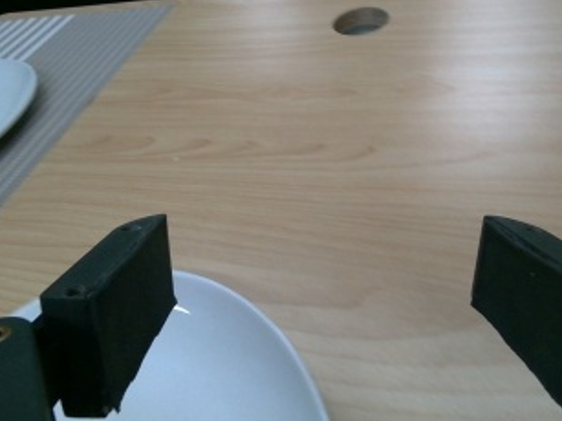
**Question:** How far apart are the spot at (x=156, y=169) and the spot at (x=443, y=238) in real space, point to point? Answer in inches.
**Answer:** 7.7in

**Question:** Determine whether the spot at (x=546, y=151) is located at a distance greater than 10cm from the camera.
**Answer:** Yes

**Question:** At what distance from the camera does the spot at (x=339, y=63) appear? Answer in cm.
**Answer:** 31.7cm

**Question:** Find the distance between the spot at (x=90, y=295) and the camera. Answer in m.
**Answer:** 0.062m

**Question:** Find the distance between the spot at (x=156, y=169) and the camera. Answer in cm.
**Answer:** 28.4cm

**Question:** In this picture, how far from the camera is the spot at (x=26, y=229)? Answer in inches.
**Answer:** 10.9in

